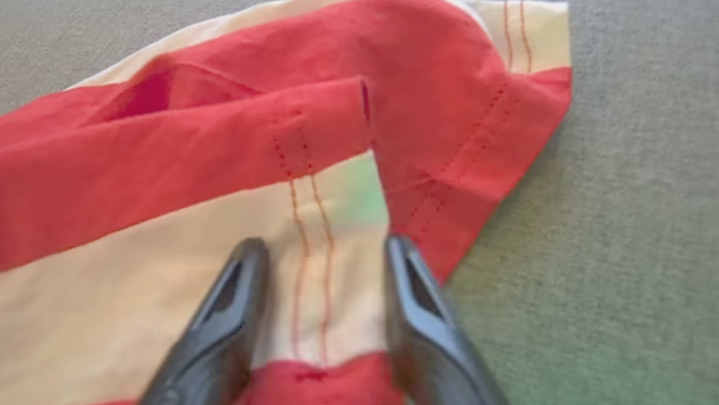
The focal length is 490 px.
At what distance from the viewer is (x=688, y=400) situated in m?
0.128

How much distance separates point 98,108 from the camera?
165mm

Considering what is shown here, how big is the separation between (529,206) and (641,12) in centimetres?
9.1

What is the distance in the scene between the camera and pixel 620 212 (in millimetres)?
152

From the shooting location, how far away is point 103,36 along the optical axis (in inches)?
10.53

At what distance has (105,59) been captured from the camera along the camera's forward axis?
25.5 cm

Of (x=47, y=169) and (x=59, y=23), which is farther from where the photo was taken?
(x=59, y=23)

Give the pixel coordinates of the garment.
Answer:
(74, 229)

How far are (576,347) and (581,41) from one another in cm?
10.8

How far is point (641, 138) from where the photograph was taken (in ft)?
0.527

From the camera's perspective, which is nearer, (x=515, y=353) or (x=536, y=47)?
(x=515, y=353)

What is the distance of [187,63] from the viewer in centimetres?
16.1

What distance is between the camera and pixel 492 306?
14.8cm

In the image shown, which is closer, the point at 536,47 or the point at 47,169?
the point at 47,169

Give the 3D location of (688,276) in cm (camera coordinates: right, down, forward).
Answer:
(8.6, 1.9, 14.0)

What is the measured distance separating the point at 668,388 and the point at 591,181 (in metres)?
0.059

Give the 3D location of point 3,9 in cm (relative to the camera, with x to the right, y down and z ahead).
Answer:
(-25.3, -13.6, 32.2)
